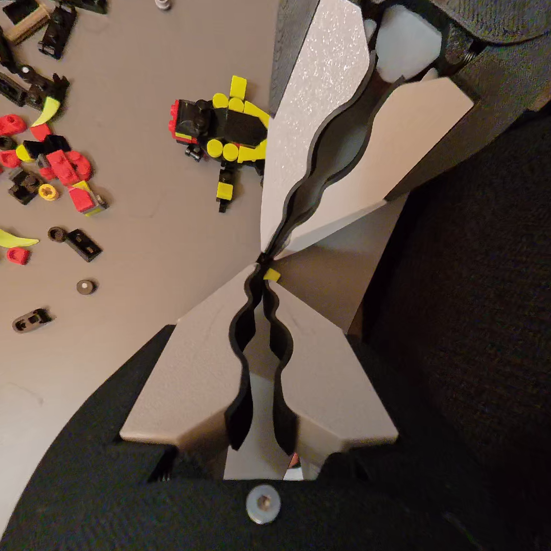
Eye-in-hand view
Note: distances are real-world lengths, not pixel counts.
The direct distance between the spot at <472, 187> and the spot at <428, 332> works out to 94 mm.
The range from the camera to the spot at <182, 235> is 166 mm.
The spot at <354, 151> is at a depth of 195 mm.
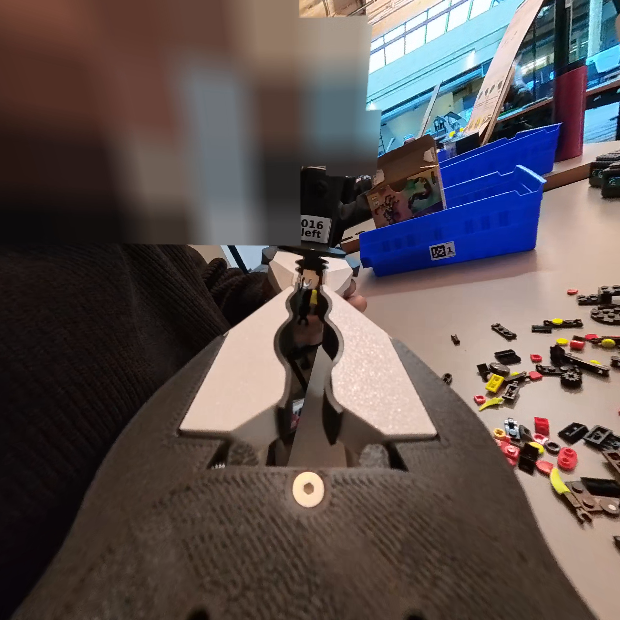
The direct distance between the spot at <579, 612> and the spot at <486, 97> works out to 1460 mm.
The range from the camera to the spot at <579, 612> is 40 mm.
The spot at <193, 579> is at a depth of 40 mm.
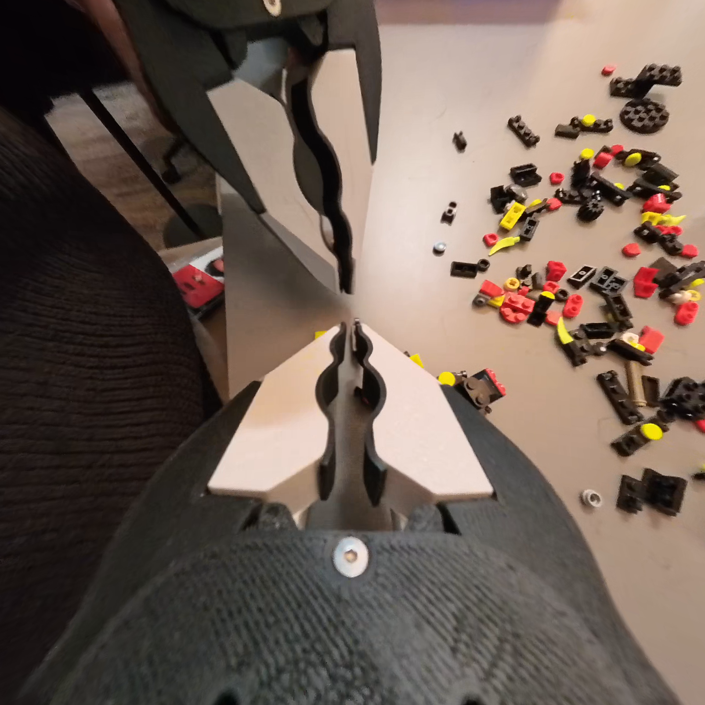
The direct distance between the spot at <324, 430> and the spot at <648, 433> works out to 175 mm.
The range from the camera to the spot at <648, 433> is 151 mm.
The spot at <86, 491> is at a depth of 126 mm.
